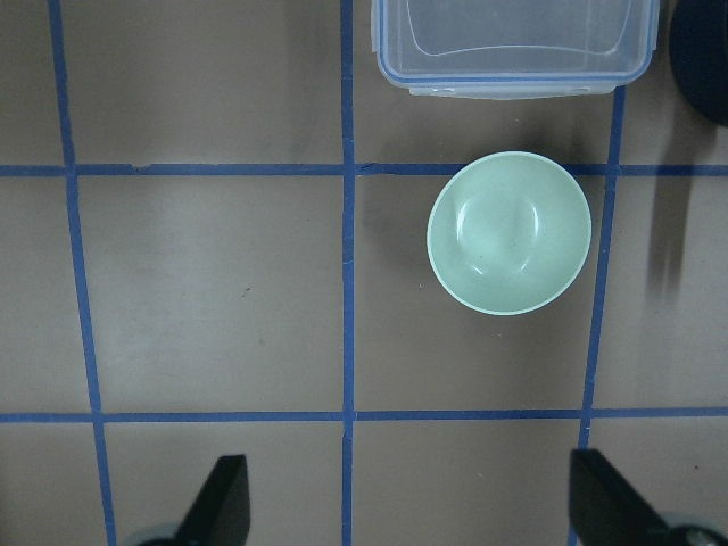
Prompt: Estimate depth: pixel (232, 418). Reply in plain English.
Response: Somewhere near 521 millimeters.

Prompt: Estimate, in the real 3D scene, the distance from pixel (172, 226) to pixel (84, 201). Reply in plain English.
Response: I'd say 79 millimeters.

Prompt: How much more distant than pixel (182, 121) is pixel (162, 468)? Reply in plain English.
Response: It's 72 millimeters deeper.

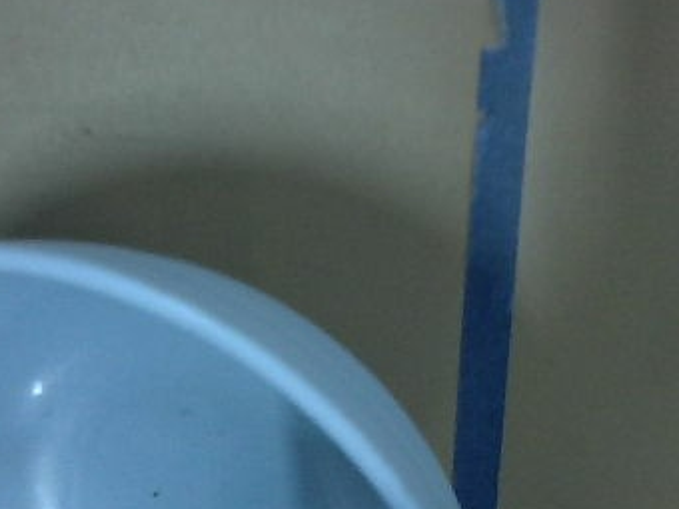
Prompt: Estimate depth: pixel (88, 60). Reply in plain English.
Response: Somewhere near 182 millimeters.

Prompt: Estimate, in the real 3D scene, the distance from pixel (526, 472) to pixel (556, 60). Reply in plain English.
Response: I'd say 85 millimeters.

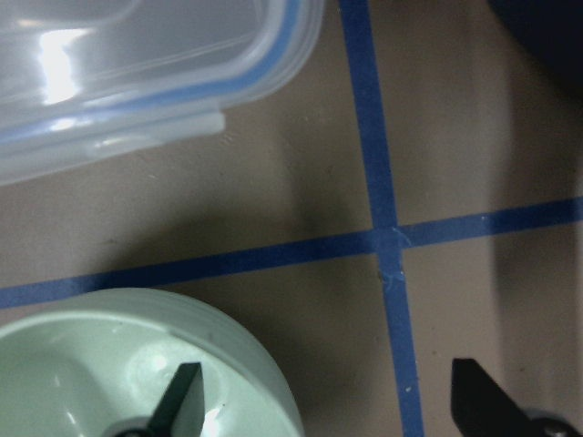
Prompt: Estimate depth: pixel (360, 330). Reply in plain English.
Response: Somewhere near 187 millimeters.

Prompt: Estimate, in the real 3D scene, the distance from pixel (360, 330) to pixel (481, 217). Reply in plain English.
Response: I'd say 70 millimeters.

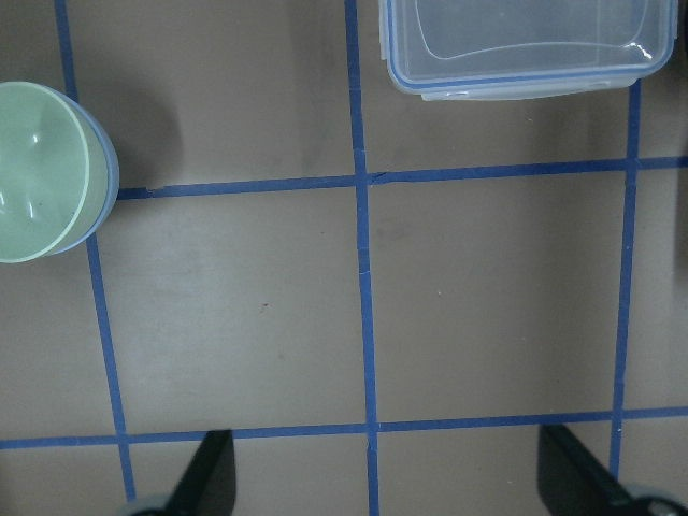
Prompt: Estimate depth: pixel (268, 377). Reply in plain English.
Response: Somewhere near 477 millimeters.

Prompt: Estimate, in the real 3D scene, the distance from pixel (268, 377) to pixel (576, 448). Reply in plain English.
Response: I'd say 380 millimeters.

